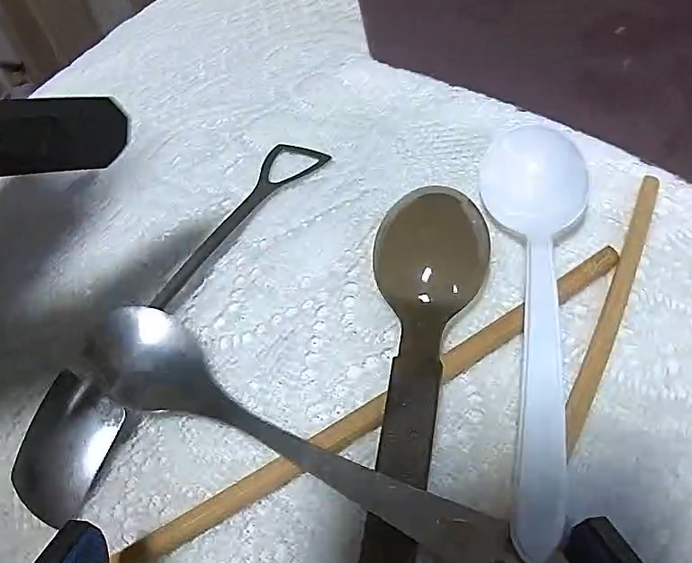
Checking: how far is the dark spoon located at (411,382) from the point at (674,275)?
3.4 inches.
Checking: how far is the point at (364,0) from the point at (319,232)?
4.3 inches.
Checking: how far is the point at (670,190) from the point at (18,371)?
9.0 inches.
Checking: how far is the point at (139,219) from the point at (159,78)?
4.2 inches.
Which one is more distant from the lens: the point at (159,78) or the dark spoon located at (411,382)?
The point at (159,78).
